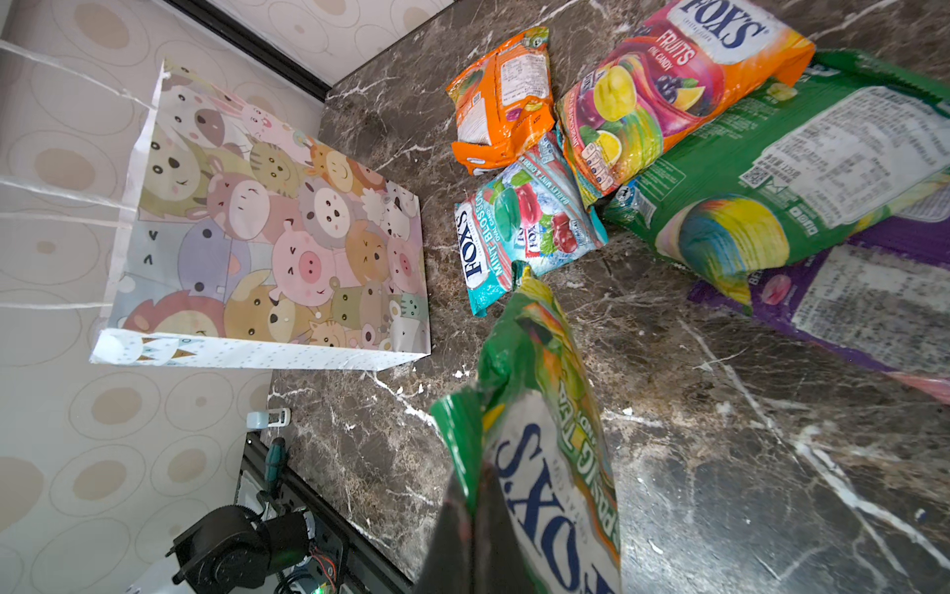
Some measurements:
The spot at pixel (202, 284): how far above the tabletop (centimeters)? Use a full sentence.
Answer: Measured up from the tabletop, the spot at pixel (202, 284) is at 23.0 centimetres.
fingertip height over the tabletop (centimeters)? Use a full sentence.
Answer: The fingertips are 20.8 centimetres off the tabletop.
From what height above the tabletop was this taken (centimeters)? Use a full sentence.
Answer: The lens's height over the tabletop is 28.8 centimetres.
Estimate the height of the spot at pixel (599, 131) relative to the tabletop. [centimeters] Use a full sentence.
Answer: Measured up from the tabletop, the spot at pixel (599, 131) is at 4.6 centimetres.
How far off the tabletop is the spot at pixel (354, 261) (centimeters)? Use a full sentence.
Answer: The spot at pixel (354, 261) is 11.1 centimetres above the tabletop.
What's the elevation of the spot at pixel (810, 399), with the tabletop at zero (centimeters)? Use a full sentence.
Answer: Relative to the tabletop, the height of the spot at pixel (810, 399) is 0.0 centimetres.
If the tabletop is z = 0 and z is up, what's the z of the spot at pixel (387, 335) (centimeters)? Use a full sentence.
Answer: Measured up from the tabletop, the spot at pixel (387, 335) is at 6.7 centimetres.
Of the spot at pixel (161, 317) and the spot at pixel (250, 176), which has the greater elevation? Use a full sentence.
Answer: The one that's higher is the spot at pixel (161, 317).
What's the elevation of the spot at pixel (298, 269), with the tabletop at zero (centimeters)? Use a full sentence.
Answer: The spot at pixel (298, 269) is 16.6 centimetres above the tabletop.
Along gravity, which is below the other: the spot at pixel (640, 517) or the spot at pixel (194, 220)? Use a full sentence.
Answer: The one that's lower is the spot at pixel (640, 517).
